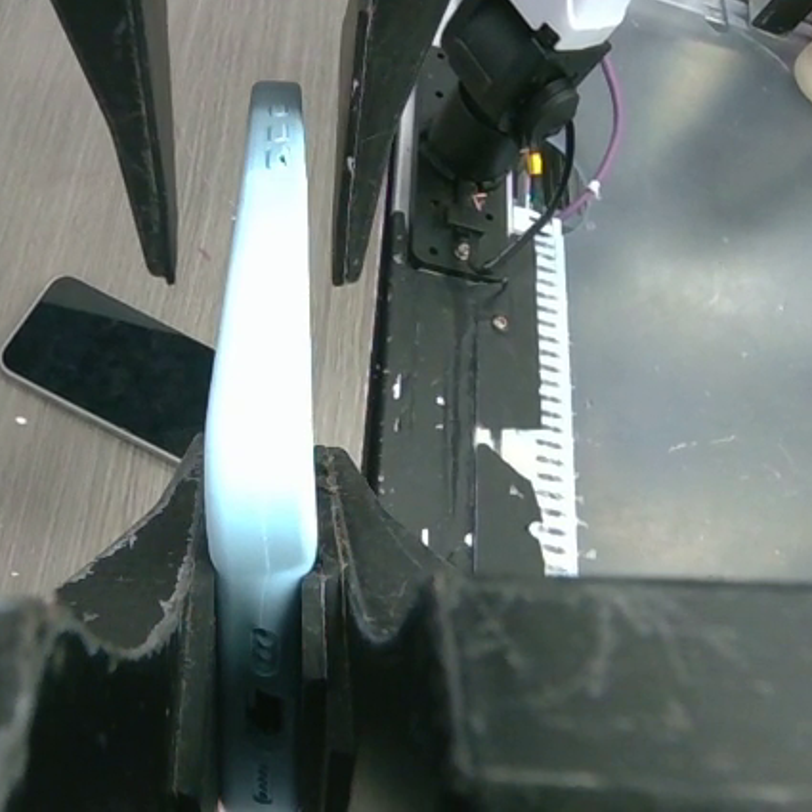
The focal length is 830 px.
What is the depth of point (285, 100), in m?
0.178
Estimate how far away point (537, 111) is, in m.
0.480
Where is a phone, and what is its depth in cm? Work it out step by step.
Pixel: (90, 352)
Edges: (88, 417), (141, 313)
Size in pixels = √((141 - 88)² + (417 - 313)²) = 117 px
Real size ≈ 6.8 cm
Depth = focal length × real size / size in pixels = 830 × 6.8 / 117 = 48.2 cm
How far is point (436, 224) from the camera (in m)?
0.558
